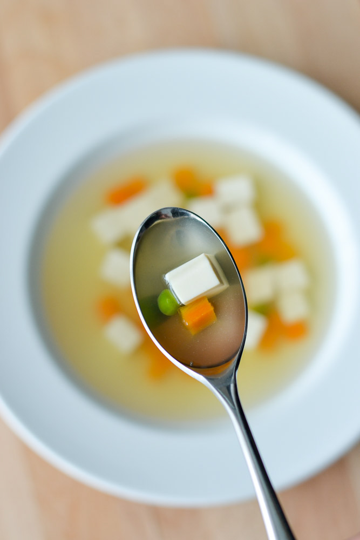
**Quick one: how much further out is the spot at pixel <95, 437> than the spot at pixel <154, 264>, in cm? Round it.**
5 cm.

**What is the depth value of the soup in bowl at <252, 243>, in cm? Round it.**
38 cm.

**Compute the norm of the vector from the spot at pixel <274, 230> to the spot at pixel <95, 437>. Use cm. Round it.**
14 cm.

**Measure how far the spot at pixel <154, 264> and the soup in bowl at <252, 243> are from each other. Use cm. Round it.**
12 cm.

